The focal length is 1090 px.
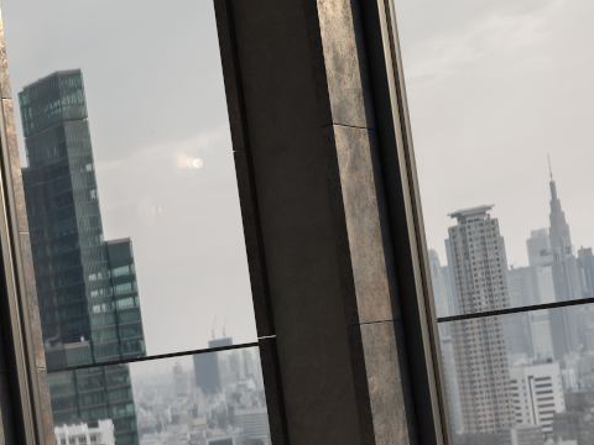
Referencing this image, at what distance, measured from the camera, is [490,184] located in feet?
11.0

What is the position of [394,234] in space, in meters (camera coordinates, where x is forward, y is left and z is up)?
(3.48, -0.30, -0.04)

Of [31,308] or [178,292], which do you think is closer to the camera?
[178,292]

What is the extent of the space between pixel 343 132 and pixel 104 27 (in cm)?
136

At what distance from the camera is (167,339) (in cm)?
406

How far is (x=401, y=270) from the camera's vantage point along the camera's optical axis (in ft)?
11.4

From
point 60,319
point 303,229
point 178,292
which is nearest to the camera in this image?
point 303,229

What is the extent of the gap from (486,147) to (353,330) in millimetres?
677

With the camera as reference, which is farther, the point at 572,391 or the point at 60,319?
the point at 60,319

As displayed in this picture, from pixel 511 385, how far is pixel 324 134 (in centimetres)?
93

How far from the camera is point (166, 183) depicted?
407 centimetres

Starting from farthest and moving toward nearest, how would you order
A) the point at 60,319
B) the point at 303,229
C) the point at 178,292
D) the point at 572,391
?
the point at 60,319 > the point at 178,292 > the point at 303,229 > the point at 572,391

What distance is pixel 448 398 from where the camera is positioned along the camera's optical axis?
3.40 m

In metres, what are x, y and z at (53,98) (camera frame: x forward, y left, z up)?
(4.42, 0.98, 0.50)

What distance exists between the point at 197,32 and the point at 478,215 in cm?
129

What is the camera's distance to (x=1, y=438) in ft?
14.5

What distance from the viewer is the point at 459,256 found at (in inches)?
134

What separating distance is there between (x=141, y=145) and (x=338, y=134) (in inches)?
42.7

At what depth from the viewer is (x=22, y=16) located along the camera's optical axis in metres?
4.52

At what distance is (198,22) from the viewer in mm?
3991

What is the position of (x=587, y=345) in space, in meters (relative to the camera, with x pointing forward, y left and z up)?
(3.17, -0.82, -0.35)

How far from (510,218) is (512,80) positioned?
400 millimetres

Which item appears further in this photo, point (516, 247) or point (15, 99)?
point (15, 99)
